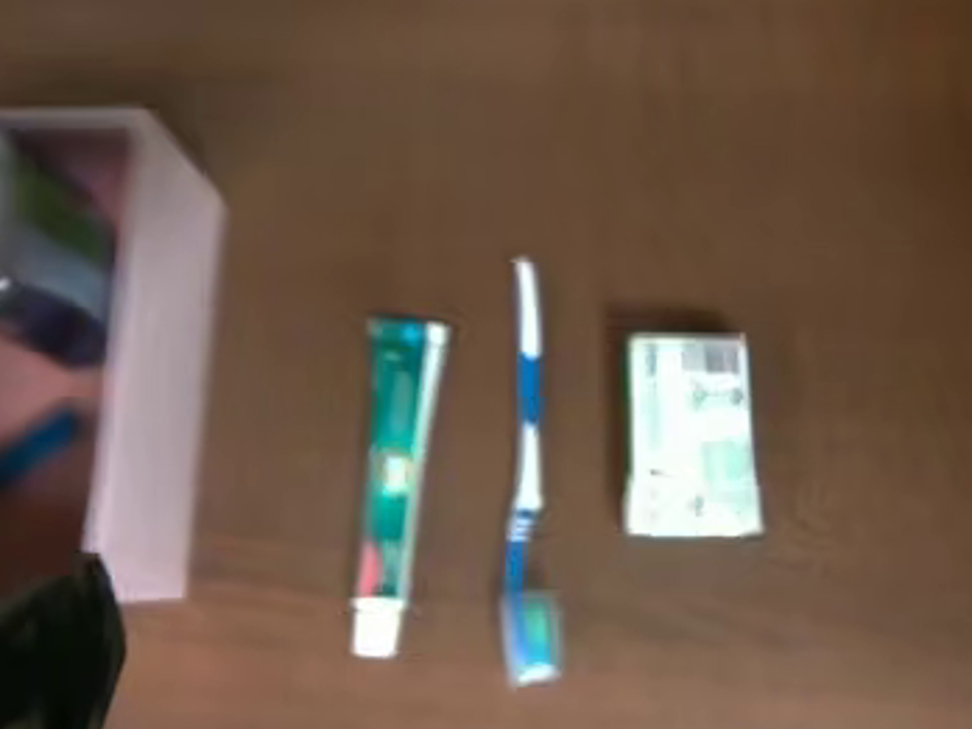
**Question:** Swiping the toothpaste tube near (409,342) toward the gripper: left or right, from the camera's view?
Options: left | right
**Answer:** right

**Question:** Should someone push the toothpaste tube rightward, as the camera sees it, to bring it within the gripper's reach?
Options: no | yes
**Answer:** yes

